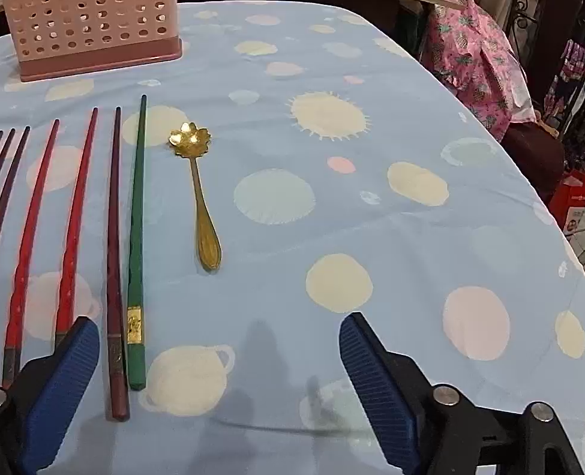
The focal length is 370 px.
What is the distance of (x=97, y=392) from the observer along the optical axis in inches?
5.43

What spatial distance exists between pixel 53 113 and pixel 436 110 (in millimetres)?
357

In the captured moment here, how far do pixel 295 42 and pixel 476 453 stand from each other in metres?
0.43

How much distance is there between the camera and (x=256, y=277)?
0.622 feet

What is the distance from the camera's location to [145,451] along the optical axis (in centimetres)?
12.7

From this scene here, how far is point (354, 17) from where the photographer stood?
510mm

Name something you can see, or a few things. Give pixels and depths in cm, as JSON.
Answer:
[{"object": "gold spoon", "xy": [198, 189], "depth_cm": 22.4}, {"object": "pink perforated utensil holder", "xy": [93, 3], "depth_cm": 26.6}]

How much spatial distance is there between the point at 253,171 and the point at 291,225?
0.167ft

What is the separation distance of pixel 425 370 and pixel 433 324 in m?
0.03

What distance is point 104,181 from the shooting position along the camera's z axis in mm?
218

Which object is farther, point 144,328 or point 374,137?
point 374,137

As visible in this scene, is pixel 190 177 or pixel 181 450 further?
pixel 190 177

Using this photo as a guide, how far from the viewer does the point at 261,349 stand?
0.542ft

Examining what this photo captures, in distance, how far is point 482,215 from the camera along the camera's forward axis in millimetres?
245

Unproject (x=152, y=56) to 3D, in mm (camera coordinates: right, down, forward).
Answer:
(-138, -189, 333)

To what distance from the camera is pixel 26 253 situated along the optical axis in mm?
172

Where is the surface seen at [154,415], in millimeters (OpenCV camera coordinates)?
(-55, 77, 137)

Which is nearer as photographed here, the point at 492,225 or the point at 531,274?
the point at 531,274
